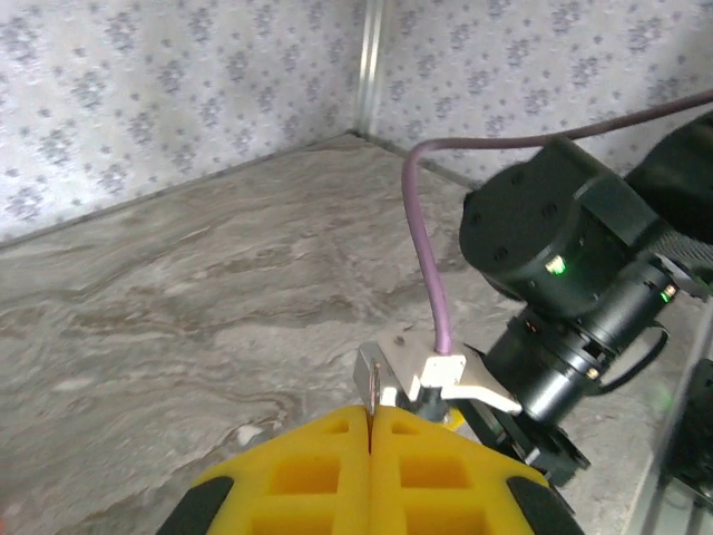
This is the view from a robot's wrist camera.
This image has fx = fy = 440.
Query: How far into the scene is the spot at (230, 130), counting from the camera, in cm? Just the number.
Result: 76.2
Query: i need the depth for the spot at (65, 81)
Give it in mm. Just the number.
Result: 545
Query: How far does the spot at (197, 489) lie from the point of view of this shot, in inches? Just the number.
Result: 2.4
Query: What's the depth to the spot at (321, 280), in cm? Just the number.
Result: 57.2
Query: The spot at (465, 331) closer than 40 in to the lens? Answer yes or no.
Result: yes
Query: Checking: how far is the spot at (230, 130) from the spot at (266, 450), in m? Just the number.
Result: 0.772
